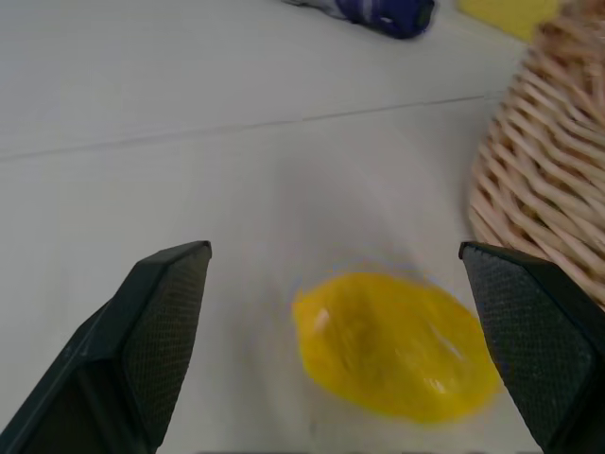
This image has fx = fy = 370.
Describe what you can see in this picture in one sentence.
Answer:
Between two dark gripper fingers, a shiny yellow object shaped like a lemon lies on a pale surface, with part of a woven basket on the right and a dark blue object and something yellow at the top edge.
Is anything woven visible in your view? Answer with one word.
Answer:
Yes
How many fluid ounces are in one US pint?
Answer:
There are 16 US fluid ounces in one US pint.
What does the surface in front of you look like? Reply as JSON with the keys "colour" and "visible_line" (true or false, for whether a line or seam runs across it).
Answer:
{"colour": "off-white", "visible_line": true}
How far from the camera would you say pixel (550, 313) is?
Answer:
~6.6 cm
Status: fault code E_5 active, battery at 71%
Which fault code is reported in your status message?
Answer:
Fault code E_5
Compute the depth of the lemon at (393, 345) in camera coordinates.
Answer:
~13.8 cm
